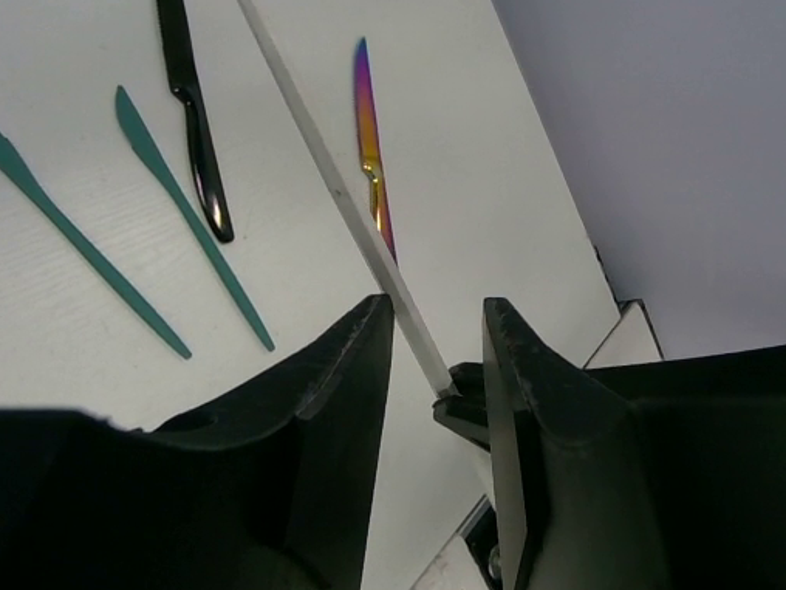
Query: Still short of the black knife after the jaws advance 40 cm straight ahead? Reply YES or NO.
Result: NO.
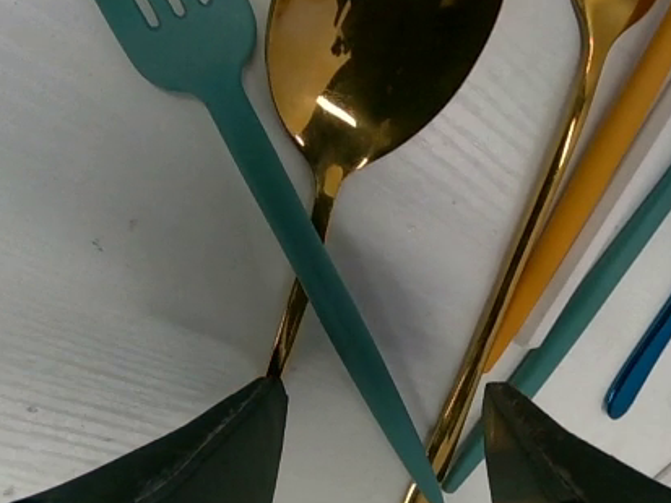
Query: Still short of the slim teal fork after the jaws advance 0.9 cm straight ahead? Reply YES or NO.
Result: YES.
